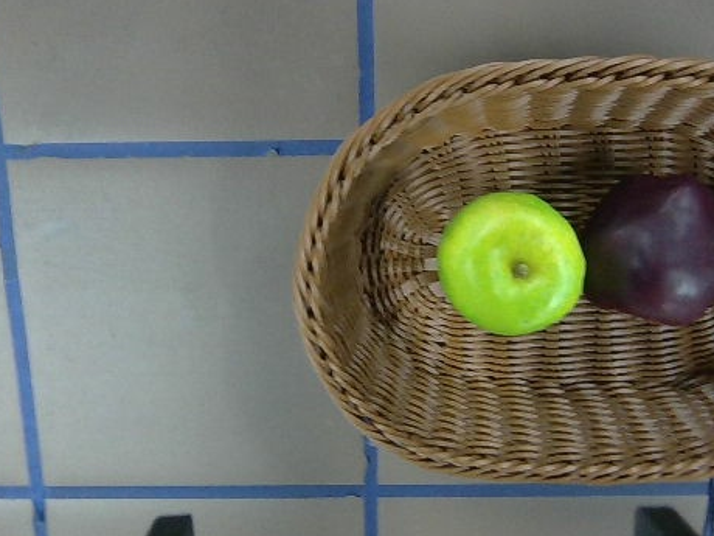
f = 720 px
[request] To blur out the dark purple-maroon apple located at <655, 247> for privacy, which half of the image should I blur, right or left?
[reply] right
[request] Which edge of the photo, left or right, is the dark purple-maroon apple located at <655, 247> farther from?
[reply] left
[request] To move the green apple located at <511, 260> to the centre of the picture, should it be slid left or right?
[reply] left
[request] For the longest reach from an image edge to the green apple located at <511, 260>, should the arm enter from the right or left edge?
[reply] left
